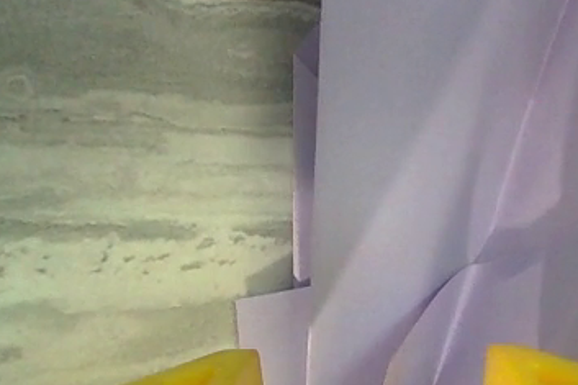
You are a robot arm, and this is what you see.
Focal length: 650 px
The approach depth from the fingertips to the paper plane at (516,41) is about 5.6 centimetres.
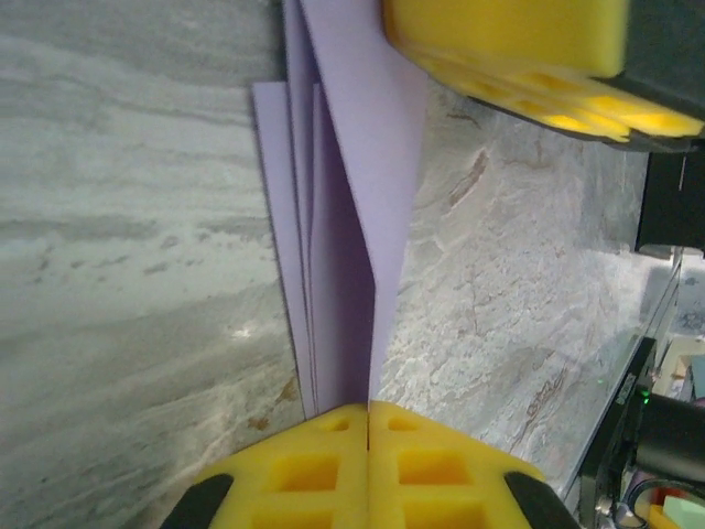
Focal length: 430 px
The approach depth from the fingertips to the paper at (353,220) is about 1.4 centimetres.
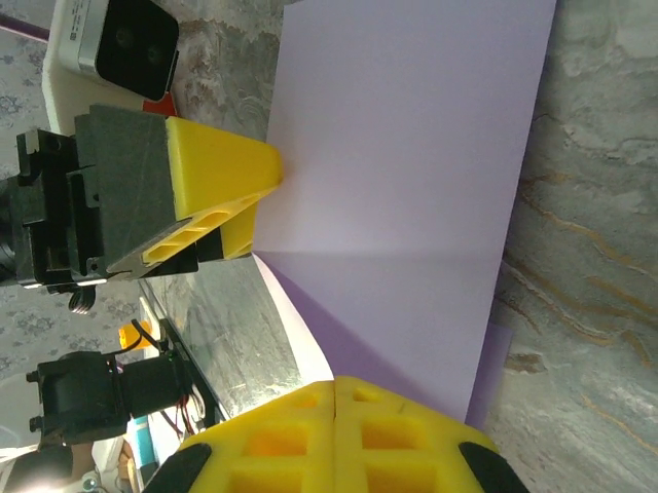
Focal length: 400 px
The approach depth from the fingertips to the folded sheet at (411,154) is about 6.4 centimetres.
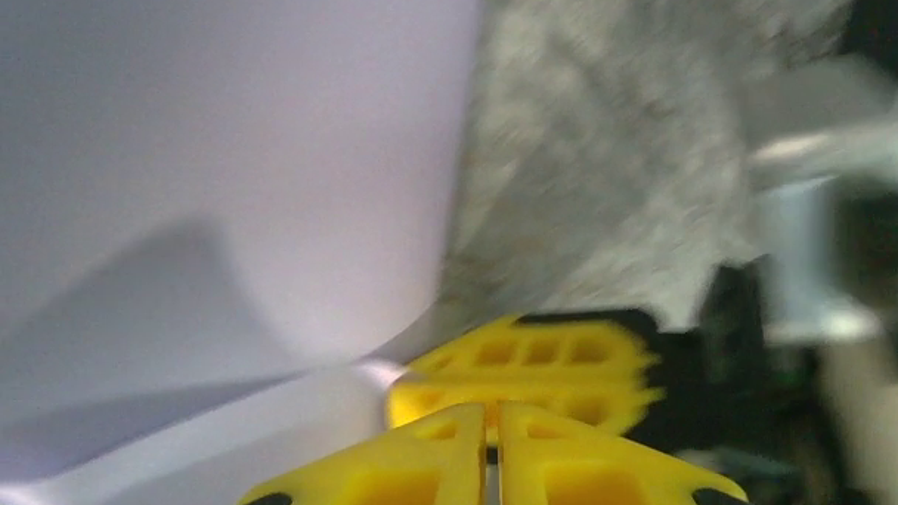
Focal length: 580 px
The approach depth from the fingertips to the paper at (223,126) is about 3.7 centimetres.
